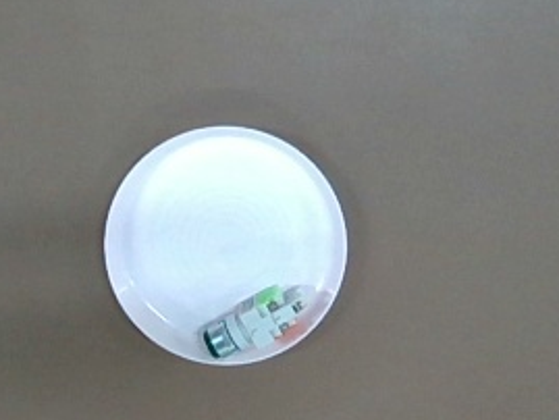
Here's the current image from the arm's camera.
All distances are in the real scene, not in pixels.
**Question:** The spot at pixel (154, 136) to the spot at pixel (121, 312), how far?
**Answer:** ~142 mm

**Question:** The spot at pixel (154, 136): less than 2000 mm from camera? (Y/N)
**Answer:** Y

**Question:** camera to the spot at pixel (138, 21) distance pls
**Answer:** ~602 mm

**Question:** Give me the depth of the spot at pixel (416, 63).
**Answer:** ~608 mm

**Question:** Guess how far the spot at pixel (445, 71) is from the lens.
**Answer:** ~609 mm

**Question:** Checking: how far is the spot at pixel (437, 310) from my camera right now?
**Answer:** ~639 mm

